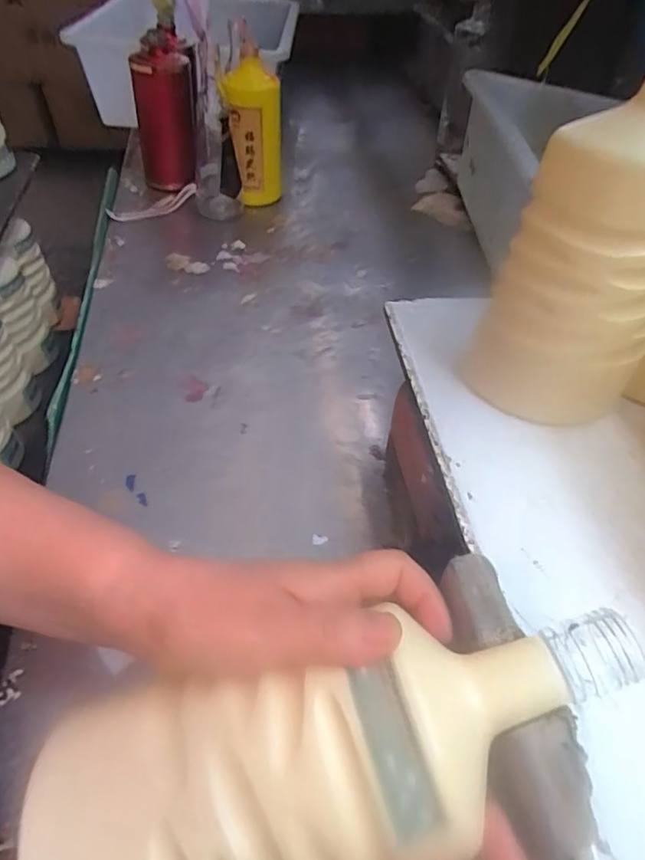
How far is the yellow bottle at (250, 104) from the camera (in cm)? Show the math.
Opposite edges: (237, 24), (272, 204)
Real size ≈ 24.7 cm
Apparent size = √((272 - 237)² + (204 - 24)²) = 183 px
Focal length ≈ 560 px
Distance = focal length × real size / apparent size = 560 × 24.7 / 183 = 75.6 cm
